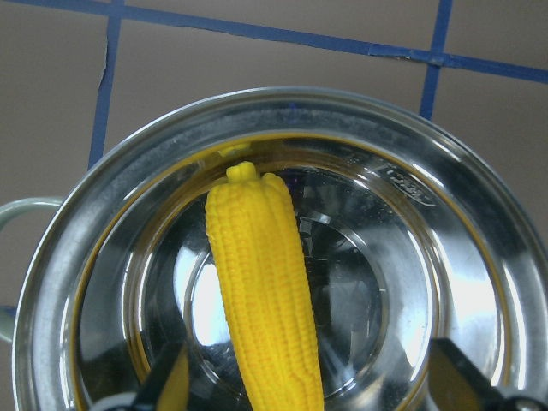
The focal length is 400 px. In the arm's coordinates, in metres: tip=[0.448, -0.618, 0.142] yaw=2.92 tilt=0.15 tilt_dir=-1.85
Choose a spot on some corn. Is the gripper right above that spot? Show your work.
Corn: pixel (250, 217)
Going straight down, the gripper lands at: (299, 323)
Offset right in the image ≈ -0.023 m
Offset up in the image ≈ 0.054 m
Image right, in the arm's axes = (cos(yaw), sin(yaw)) = (cos(2.92), sin(2.92)) = (-0.976, 0.220)
Image up, in the arm's axes = (-sin(yaw), cos(yaw)) = (-0.220, -0.976)
Move = offset right × image right + offset up × image up = -0.023 × (-0.976, 0.220) + 0.054 × (-0.220, -0.976) = (0.011, -0.058) m
Target = tip + move = (0.448, -0.618) + (0.011, -0.058) = (0.459, -0.676) m
Distance to move = √(0.011² + (-0.058)²) = 0.059 m
Lined up (within 0.02 m)? 0.059 ≥ 0.02, so no
